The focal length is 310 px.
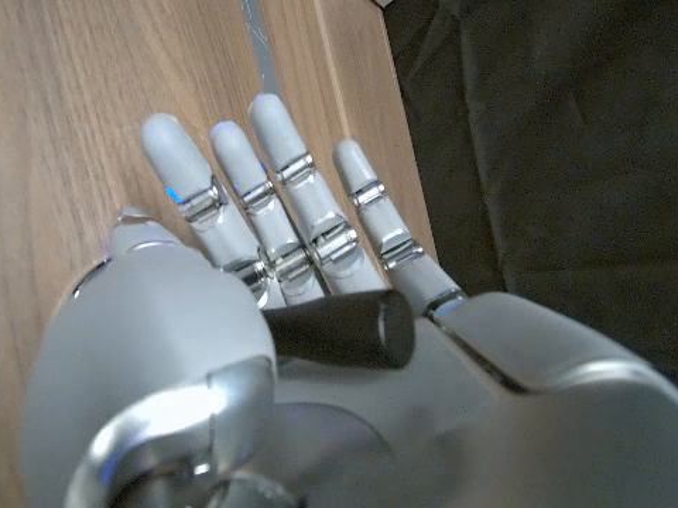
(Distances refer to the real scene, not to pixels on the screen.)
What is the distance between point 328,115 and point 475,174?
226 mm

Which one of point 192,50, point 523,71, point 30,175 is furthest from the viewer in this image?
point 523,71

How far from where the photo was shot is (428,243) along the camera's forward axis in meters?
0.455

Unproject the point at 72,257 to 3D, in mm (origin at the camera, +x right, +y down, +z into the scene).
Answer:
(-111, 1, 115)

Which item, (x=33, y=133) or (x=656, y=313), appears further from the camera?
(x=656, y=313)

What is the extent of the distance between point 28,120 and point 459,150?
0.433m

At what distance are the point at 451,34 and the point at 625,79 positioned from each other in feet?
0.579

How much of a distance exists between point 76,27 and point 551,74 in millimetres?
425

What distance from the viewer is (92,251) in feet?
0.398

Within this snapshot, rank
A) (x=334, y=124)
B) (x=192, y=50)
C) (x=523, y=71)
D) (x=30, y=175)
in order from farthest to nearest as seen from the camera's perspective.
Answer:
1. (x=523, y=71)
2. (x=334, y=124)
3. (x=192, y=50)
4. (x=30, y=175)

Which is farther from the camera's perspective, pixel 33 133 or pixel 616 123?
pixel 616 123

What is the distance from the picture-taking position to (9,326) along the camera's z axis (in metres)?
0.096

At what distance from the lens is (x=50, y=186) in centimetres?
11.2

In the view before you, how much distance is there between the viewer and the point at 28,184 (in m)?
0.107

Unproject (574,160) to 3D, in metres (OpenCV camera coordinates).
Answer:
(0.244, -0.091, 0.379)

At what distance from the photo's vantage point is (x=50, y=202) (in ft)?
0.366

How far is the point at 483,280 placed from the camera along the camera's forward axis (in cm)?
45.0

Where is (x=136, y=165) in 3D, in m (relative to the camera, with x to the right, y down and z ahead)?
(-0.100, -0.040, 0.143)

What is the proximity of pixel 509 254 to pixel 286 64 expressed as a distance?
1.104 feet

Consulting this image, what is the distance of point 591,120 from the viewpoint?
366 millimetres

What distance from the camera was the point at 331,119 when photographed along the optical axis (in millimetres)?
300

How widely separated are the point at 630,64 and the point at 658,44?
0.019 meters

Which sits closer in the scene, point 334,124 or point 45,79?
point 45,79
